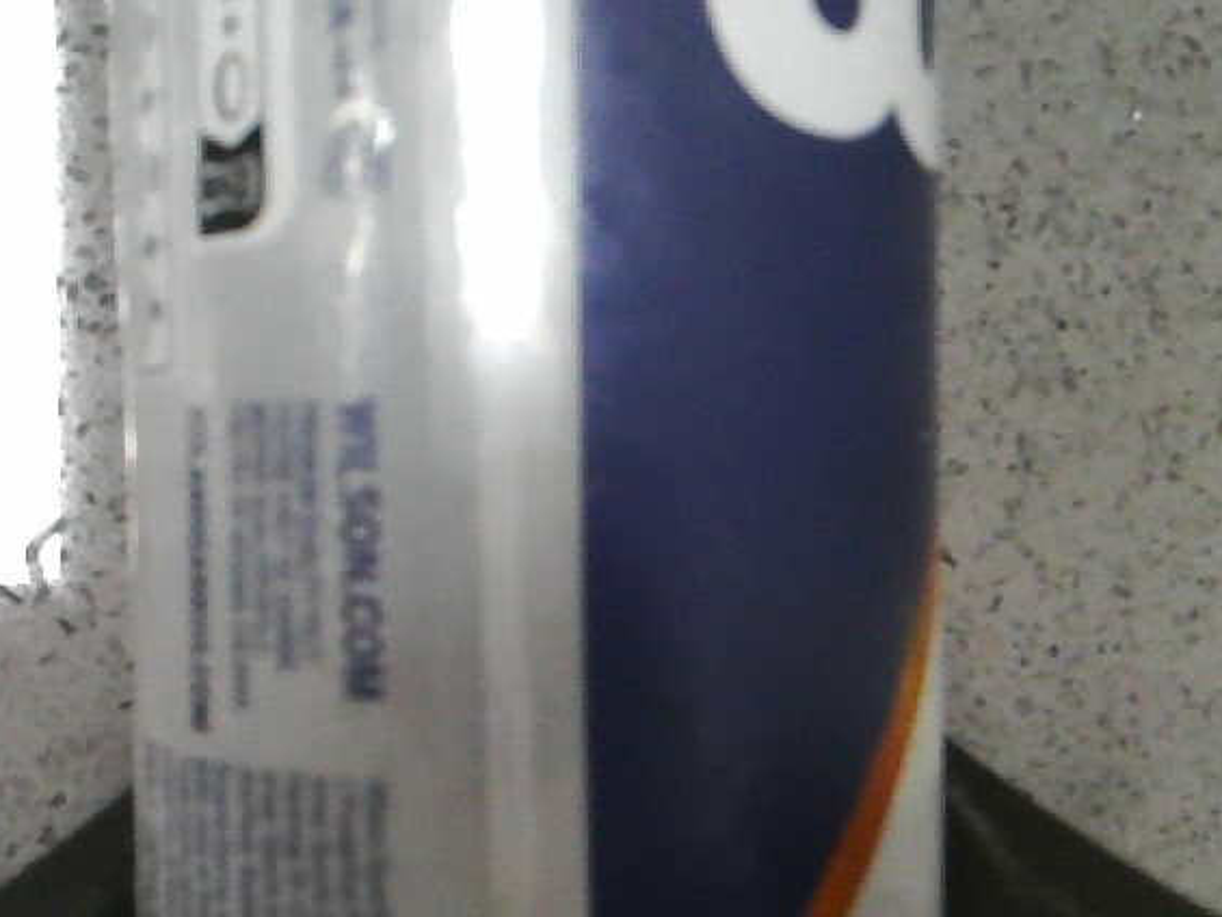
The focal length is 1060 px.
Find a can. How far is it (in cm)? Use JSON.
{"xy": [528, 301], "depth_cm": 7.5}
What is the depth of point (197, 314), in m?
0.084
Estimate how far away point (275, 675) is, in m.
0.079
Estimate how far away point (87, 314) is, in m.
0.127
